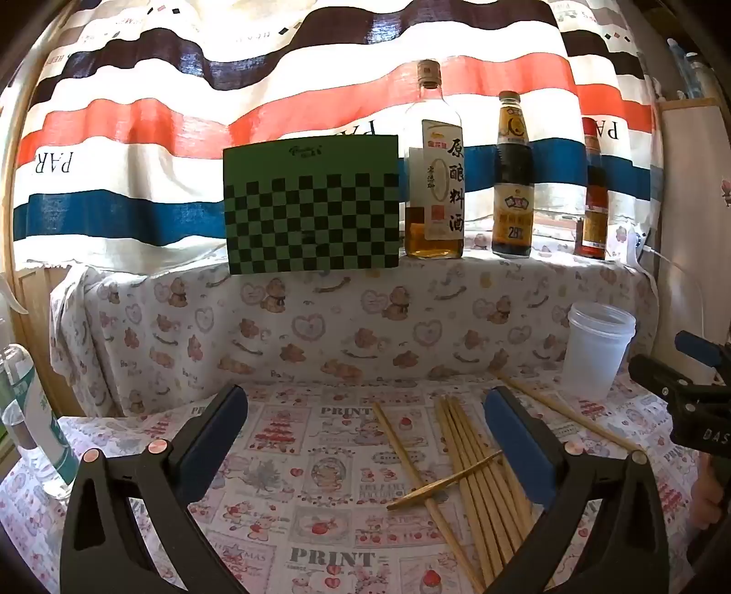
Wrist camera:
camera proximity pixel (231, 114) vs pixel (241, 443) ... Pixel (241, 443).
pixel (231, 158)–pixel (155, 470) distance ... 0.271 metres.
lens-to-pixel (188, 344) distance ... 0.306 metres.
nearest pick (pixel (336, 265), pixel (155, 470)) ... Pixel (155, 470).
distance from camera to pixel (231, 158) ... 0.228 metres.
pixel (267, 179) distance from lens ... 0.238 metres.
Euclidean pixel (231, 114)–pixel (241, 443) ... 0.406 metres.
